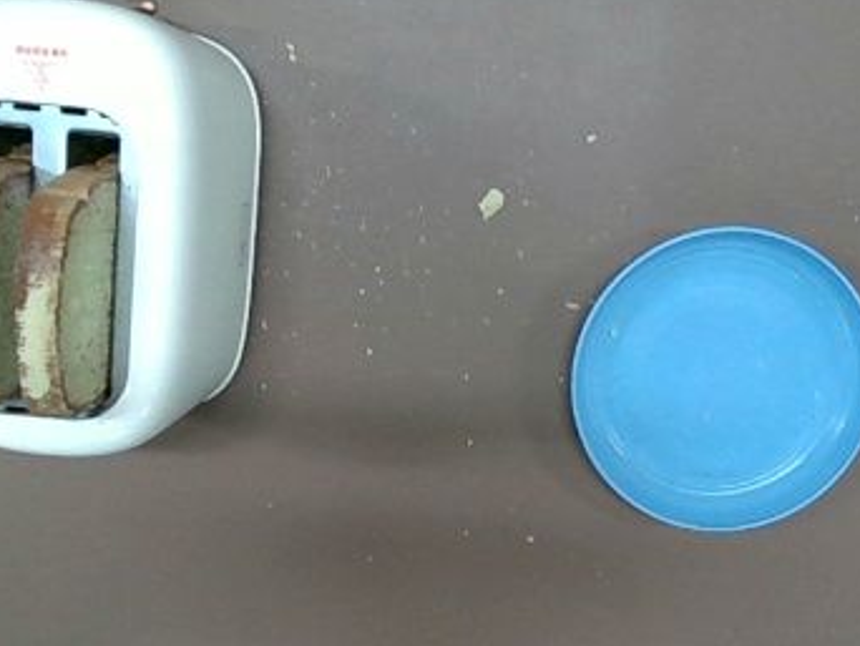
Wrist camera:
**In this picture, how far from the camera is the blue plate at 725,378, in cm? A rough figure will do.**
64cm

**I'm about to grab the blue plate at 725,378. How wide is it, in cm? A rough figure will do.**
20cm

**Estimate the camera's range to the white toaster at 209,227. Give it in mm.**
506mm

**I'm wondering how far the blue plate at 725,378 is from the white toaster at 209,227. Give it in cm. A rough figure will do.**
34cm

